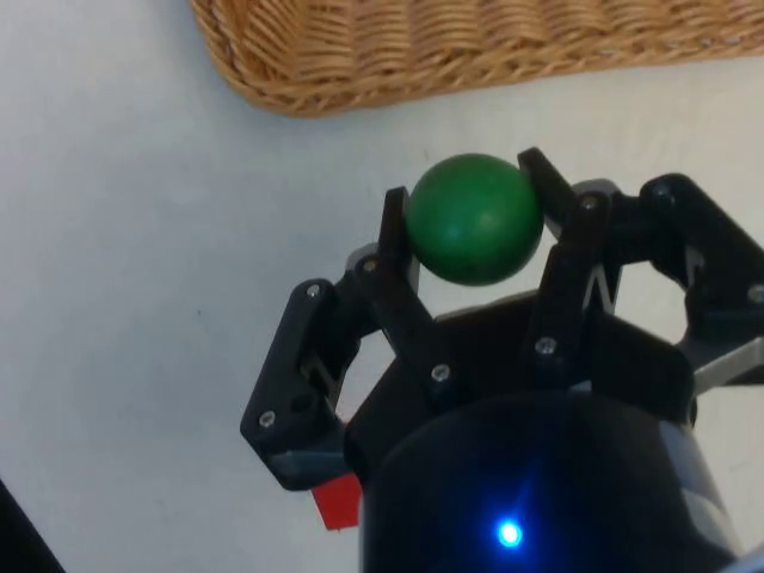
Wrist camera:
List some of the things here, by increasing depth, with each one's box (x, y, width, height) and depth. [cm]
1. wicker basket: [190, 0, 574, 116]; 30.7 cm
2. red block: [313, 473, 49, 57]; 46.8 cm

